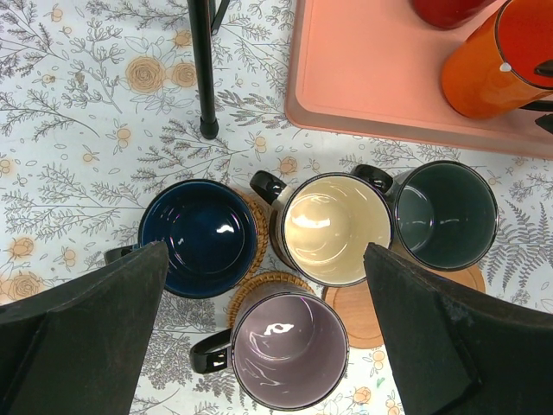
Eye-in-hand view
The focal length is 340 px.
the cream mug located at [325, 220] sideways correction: Right 6 cm
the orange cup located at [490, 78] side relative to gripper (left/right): Right
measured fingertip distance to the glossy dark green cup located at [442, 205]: 25 cm
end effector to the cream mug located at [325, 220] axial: 13 cm
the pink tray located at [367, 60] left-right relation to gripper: Right
